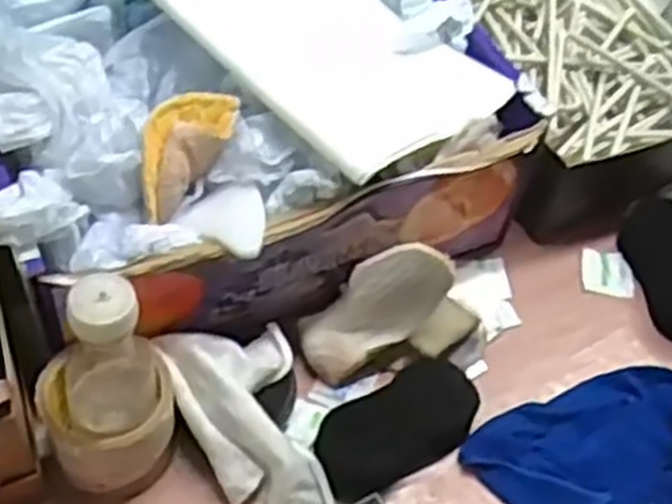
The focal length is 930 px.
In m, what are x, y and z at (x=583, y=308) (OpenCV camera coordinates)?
(0.204, 0.047, 0.780)

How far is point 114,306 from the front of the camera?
0.53 metres

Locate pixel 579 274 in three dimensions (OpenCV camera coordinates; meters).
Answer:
(0.204, 0.020, 0.794)

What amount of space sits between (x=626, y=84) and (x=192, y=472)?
1.691ft

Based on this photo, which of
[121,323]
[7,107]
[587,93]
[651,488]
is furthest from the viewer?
[587,93]

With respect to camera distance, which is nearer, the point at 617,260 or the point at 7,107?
the point at 7,107

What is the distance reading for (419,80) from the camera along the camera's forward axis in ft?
2.34

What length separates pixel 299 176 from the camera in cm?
63.8

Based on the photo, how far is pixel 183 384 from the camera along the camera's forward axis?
645mm

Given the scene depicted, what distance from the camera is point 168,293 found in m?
0.66

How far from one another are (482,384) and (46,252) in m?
0.35

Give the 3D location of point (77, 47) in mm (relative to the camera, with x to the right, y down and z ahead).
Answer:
(-184, -145, 656)

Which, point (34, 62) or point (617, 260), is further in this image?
point (617, 260)

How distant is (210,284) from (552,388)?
28.3cm

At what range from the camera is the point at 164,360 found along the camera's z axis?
2.104 ft

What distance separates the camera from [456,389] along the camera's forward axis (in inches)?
27.64

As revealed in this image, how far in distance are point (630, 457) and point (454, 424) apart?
0.425 ft

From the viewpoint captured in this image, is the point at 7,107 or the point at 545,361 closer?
the point at 7,107

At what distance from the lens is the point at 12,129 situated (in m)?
0.62

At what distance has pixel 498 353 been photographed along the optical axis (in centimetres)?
74.3

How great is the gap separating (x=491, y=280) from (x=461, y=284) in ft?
0.08

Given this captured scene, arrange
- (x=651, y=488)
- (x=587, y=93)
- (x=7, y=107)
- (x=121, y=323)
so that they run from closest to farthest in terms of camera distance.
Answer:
(x=121, y=323), (x=7, y=107), (x=651, y=488), (x=587, y=93)

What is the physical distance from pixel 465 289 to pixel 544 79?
207 mm
